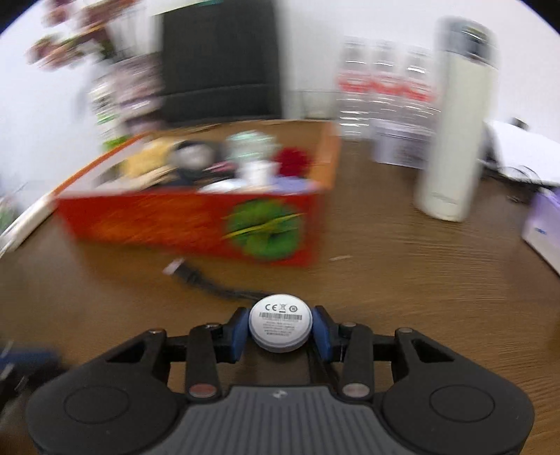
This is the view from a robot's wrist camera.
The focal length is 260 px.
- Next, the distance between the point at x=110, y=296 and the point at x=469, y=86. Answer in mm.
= 377
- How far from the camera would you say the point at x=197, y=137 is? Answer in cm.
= 36.7
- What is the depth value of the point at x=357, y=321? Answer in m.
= 0.164
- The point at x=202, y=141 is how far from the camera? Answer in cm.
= 34.6
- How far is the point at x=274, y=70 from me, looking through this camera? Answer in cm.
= 36.2
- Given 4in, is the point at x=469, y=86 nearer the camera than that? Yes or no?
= No
